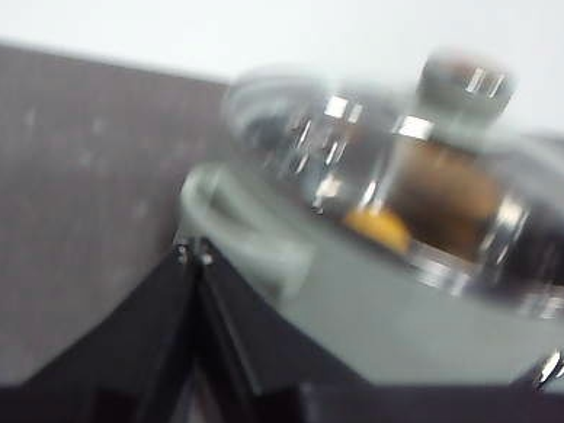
Q: lateral/vertical alignment correction for the steamer at [401, 313]
(in millimetres) Answer in JSON. Count left and up as positive.
A: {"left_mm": -84, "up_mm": -93}
Q: Determine if the end effector, advanced 200 mm along its pointing direction, would still be short of the steamer at [401, 313]. Answer in JSON.
A: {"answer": false}
